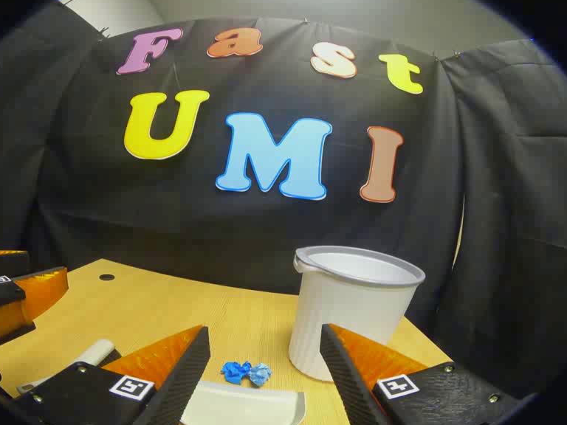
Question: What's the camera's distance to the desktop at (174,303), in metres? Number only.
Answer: 0.520

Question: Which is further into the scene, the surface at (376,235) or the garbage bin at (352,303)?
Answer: surface at (376,235)

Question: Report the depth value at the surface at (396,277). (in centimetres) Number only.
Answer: 36.4

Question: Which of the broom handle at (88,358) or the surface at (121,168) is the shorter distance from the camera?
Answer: broom handle at (88,358)

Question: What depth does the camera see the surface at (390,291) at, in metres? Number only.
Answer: 0.278

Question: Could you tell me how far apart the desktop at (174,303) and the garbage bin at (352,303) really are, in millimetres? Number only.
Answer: 457

